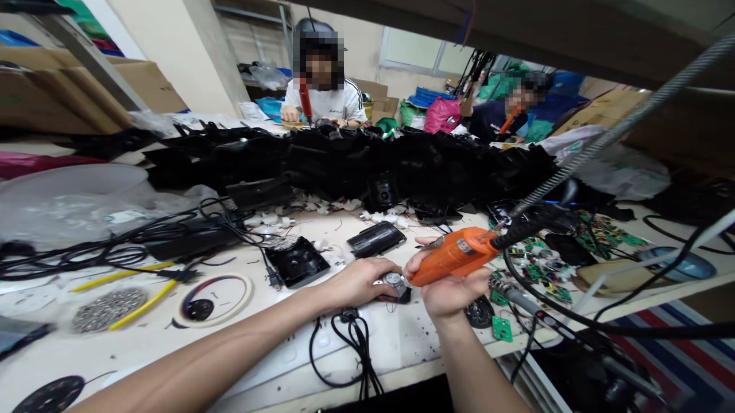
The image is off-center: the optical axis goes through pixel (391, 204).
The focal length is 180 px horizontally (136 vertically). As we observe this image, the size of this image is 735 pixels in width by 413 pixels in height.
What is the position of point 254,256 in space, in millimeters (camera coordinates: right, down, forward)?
(-273, 138, 363)

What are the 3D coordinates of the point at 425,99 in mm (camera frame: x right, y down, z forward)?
(434, -1764, 2300)

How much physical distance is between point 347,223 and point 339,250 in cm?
10.1

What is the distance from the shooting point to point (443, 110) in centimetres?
202.0

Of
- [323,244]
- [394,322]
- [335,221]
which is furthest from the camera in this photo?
[335,221]

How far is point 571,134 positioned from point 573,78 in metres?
2.01

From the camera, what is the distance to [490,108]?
1.27m

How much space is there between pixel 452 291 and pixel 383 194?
1.256 feet

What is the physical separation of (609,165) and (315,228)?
3.705 ft

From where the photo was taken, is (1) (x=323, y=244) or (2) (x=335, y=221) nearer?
(1) (x=323, y=244)

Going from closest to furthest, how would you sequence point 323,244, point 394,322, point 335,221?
point 394,322 < point 323,244 < point 335,221

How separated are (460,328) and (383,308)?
0.15 m

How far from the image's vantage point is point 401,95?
2511 millimetres

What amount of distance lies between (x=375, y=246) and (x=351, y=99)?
1.15 metres

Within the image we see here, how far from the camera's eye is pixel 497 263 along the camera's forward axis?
0.41 m

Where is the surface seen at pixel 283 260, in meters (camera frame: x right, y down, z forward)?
(-0.214, 0.148, 0.364)

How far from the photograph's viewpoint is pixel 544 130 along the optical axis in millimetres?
2627

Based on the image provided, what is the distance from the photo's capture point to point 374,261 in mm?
300

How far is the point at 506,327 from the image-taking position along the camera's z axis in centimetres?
31.9

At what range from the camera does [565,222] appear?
1.892ft

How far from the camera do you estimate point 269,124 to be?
89.4cm

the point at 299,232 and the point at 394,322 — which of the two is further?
the point at 299,232
